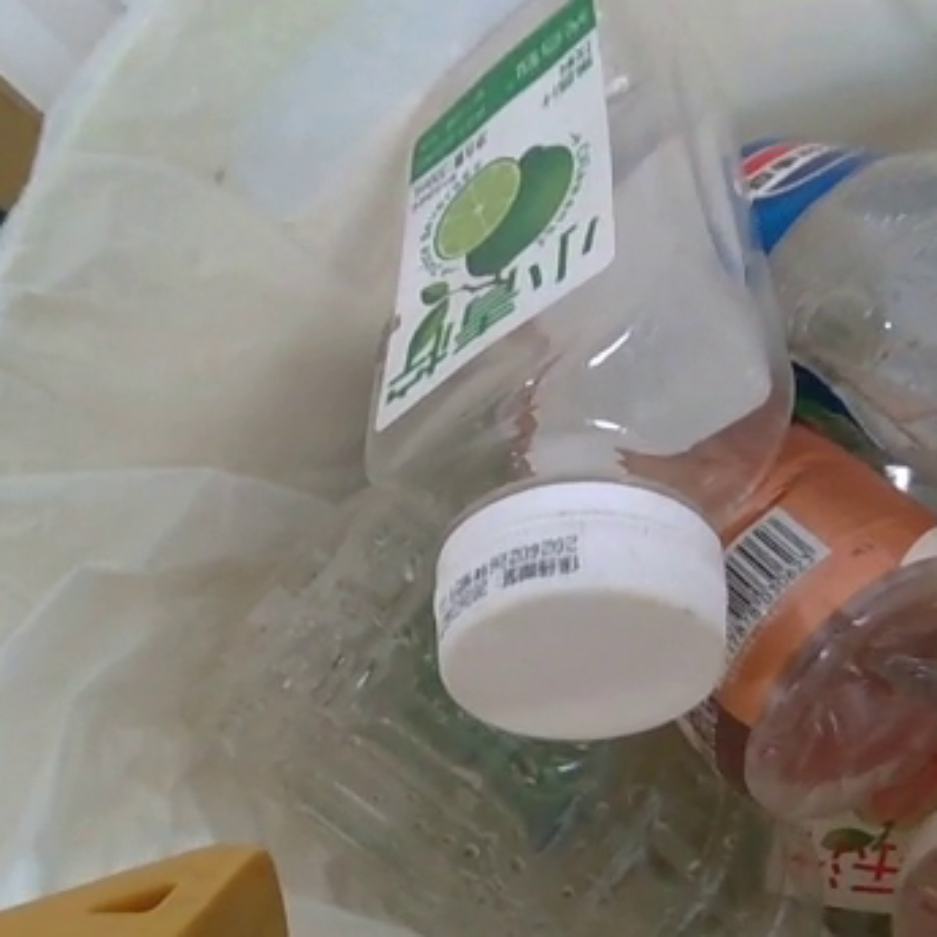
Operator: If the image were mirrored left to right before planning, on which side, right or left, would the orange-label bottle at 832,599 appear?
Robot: left
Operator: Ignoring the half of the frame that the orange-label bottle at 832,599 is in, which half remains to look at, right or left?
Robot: left
